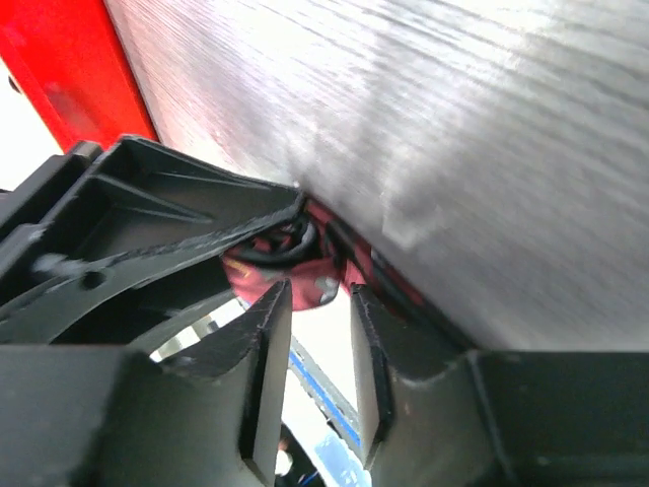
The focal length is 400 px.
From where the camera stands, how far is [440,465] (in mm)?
44

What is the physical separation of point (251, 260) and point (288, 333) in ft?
0.115

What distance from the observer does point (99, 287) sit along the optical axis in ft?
0.461

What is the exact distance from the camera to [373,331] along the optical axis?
95mm

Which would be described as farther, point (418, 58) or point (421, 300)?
point (421, 300)

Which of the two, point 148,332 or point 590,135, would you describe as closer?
point 590,135

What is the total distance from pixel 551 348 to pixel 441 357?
4.1cm

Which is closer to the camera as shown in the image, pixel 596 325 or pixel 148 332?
pixel 596 325

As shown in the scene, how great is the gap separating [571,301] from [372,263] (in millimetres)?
73

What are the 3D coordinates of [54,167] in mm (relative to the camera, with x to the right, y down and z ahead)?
(-111, -31, 160)

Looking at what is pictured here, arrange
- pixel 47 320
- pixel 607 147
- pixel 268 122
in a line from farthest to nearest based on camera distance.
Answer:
pixel 268 122, pixel 47 320, pixel 607 147

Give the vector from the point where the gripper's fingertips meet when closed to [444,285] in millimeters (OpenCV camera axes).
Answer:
(40, -5, -26)

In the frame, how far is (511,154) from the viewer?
0.081m

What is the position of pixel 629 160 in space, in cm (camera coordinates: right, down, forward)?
(5.0, -1.3, 6.4)

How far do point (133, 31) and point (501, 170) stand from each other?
26.7cm

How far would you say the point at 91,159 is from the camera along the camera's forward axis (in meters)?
0.168

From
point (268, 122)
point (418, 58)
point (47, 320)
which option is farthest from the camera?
point (268, 122)

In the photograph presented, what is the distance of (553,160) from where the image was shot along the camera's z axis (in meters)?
0.075

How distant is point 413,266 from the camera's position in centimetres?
13.2

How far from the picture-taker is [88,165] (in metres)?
0.170

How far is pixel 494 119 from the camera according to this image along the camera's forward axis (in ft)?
0.264

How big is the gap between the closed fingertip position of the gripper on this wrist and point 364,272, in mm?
20

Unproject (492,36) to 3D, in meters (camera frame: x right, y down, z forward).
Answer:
(0.031, -0.038, 0.072)

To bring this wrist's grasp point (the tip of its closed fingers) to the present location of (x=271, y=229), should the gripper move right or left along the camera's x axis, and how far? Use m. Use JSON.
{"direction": "left", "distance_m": 0.019}

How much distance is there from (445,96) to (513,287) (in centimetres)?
5.0

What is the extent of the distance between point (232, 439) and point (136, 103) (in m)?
0.344

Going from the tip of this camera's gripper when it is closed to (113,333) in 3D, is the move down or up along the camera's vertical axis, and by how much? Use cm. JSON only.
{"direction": "down", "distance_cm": 2.0}
